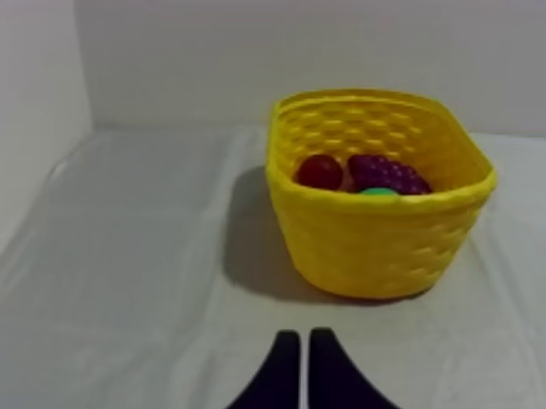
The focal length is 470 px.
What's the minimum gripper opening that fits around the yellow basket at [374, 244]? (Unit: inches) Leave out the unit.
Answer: 6.6
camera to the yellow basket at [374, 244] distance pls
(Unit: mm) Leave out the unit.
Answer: 347
